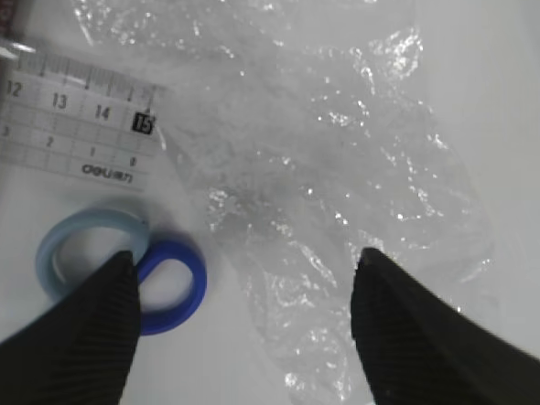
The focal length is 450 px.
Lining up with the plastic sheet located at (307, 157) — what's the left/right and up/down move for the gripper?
right by 2.0cm, up by 1.9cm

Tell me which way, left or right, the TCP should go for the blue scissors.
left

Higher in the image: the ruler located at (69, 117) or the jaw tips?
the ruler located at (69, 117)

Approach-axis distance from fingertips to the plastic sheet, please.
2.8cm

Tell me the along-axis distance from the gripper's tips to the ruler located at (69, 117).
0.6cm

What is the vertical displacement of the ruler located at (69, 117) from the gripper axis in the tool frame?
up by 3.9cm

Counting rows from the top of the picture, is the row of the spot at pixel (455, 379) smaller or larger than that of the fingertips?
larger

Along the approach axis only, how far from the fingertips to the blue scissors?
1.5cm

